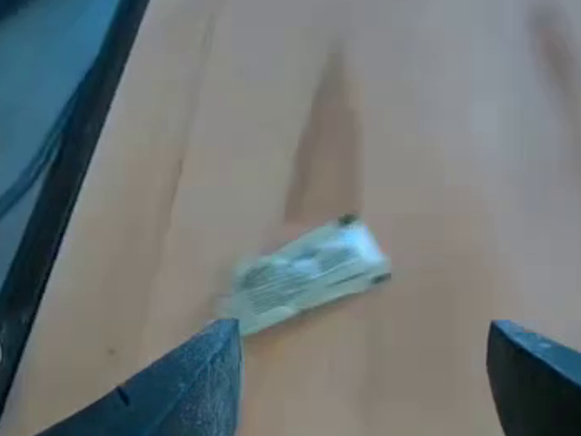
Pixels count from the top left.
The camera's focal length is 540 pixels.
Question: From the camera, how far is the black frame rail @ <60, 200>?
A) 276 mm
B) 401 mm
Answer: A

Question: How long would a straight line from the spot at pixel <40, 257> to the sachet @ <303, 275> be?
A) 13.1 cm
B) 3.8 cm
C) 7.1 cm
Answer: A

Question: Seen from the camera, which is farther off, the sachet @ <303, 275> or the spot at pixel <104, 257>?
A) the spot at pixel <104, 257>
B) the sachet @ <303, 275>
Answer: A

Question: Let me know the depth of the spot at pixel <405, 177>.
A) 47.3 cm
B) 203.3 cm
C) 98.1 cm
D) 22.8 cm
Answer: D

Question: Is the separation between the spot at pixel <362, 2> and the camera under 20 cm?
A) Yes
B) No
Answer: B

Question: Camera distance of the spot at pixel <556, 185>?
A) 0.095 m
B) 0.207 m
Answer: B

